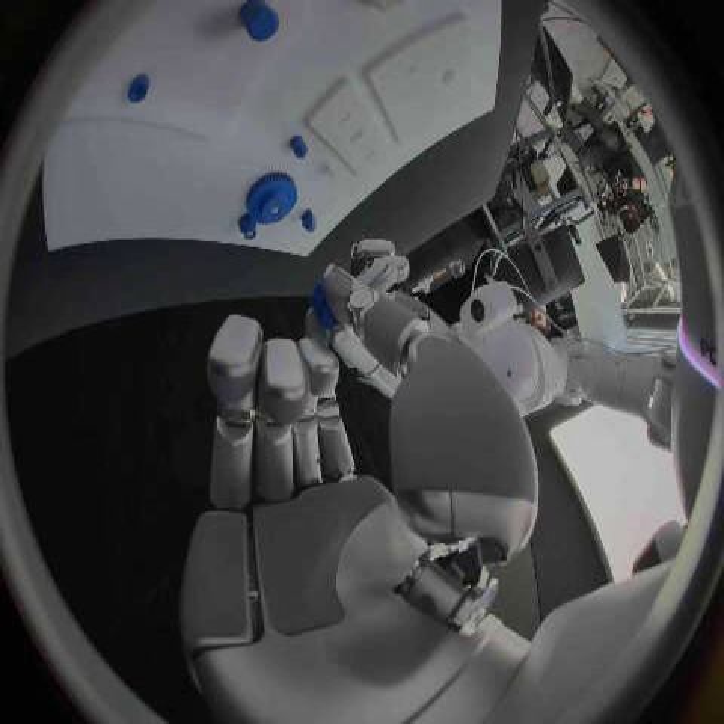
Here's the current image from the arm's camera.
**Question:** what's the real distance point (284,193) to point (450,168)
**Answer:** The 3D distance between point (284,193) and point (450,168) comes to 31.2 cm.

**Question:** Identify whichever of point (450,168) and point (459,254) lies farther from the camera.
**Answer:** Of point (450,168) and point (459,254), the more remote from the camera is point (459,254).

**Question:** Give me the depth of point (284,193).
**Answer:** In camera coordinates, point (284,193) has a depth of 18.9 cm.

